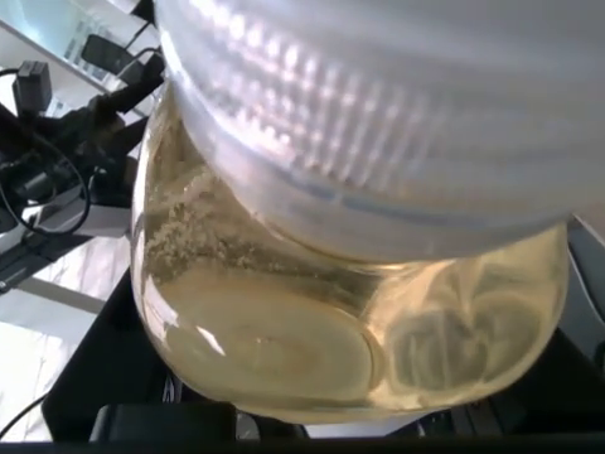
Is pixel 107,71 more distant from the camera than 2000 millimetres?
yep
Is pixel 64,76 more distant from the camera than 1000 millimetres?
yep
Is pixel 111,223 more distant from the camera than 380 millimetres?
yep
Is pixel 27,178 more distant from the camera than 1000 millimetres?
nope
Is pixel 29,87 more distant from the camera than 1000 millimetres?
nope
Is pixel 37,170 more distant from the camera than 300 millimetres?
yep
